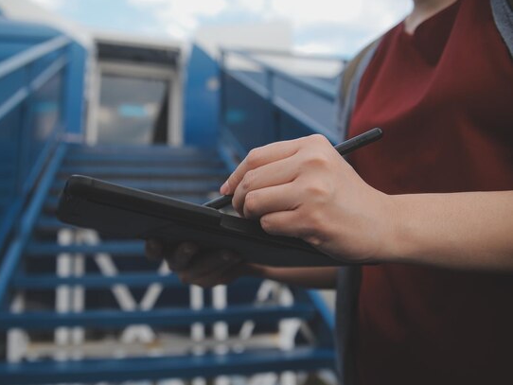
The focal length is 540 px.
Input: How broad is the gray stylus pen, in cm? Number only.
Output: 0.8
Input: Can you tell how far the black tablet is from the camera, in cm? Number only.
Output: 45.5
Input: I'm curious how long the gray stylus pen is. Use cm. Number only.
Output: 15.8
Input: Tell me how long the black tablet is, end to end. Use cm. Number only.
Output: 24.3
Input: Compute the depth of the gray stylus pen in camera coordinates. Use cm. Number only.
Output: 44.7
